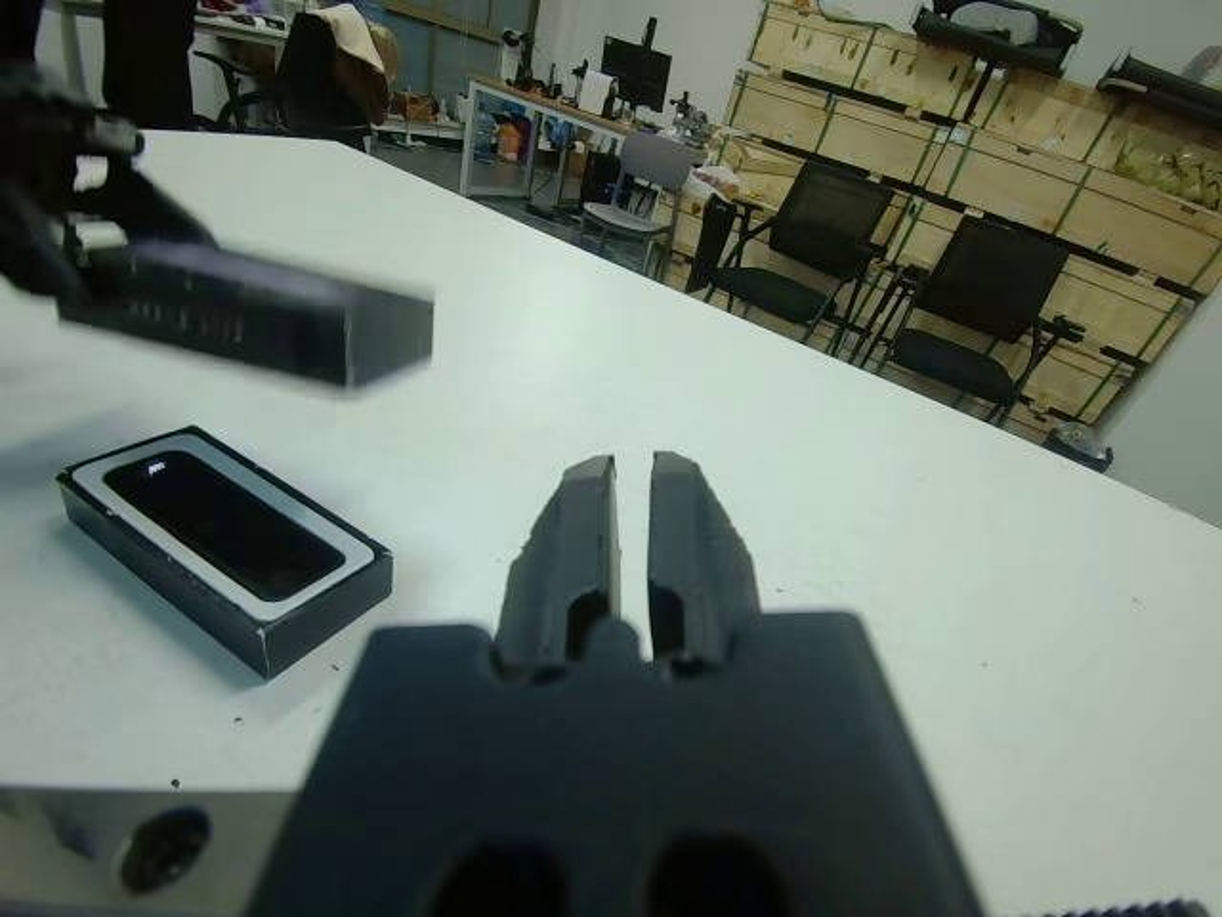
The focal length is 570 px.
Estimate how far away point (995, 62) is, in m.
2.385
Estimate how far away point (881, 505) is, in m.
0.372
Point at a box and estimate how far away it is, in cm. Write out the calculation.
Location: (264, 568)
Opposite edges: (170, 600), (272, 474)
Apparent size = sqrt((272 - 170)^2 + (600 - 474)^2) = 162 px
Real size: about 5.3 cm
Distance = focal length * real size / apparent size = 570 * 5.3 / 162 = 18.6 cm
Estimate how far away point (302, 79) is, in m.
2.033
